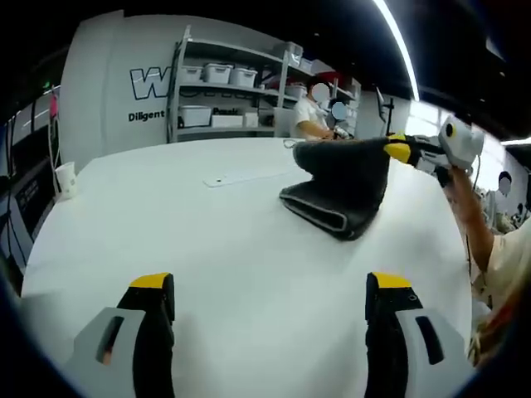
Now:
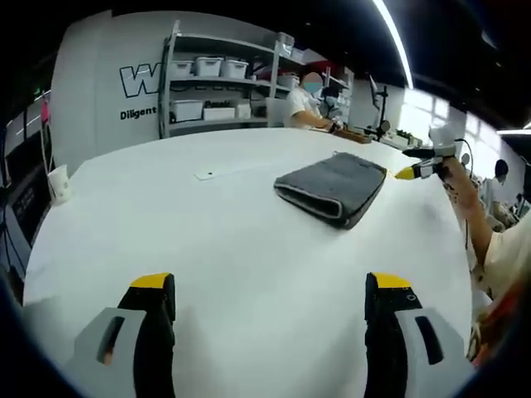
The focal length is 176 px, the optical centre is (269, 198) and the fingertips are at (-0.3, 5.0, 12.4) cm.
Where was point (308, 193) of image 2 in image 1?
[313, 205]
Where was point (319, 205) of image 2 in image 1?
[324, 217]
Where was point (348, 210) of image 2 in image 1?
[352, 223]
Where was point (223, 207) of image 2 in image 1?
[230, 215]
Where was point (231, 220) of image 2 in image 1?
[237, 229]
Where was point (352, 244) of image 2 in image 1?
[355, 256]
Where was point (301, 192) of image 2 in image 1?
[307, 204]
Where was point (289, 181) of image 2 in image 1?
[295, 192]
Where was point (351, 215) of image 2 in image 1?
[355, 227]
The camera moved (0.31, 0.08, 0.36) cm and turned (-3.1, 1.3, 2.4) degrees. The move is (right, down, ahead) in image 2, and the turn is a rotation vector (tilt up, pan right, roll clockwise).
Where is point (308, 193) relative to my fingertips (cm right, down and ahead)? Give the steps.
Match in image 1: (313, 205)
Lens distortion: small
Corrected for the turn = (313, 205) rotated by (3.1, -1.3, -2.4) degrees = (309, 194)
Disparity in x = 309 − 308 = 1 px, too small to triangulate
Estimated depth ≈ 28.3 cm
Right of the camera = (x − centre x) × depth / focal length = (308 − 269) × 28.3 / 176 = 6.3 cm
Down from the camera = (y − centre y) × depth / focal length = (193 − 198) × 28.3 / 176 = -0.8 cm
Offset = (right, down, depth) − fingertips = (6.3, -0.8, 28.3) − (-0.3, 5.0, 12.4) = (6.6, -5.8, 15.9) cm
Between the fingers? no
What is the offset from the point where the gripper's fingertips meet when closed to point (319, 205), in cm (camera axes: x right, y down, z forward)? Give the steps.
Match in image 1: (324, 217)
Lens distortion: small
Corrected for the turn = (324, 217) rotated by (3.1, -1.3, -2.4) degrees = (320, 205)
Disparity in x = 320 − 319 = 1 px, too small to triangulate
Estimated depth ≈ 27.7 cm
Right of the camera ≈ 8.1 cm
Down from the camera ≈ 1.1 cm
Offset = (right, down, depth) − fingertips = (8.1, 1.1, 27.7) − (-0.3, 5.0, 12.4) = (8.4, -3.9, 15.3) cm
Between the fingers? no
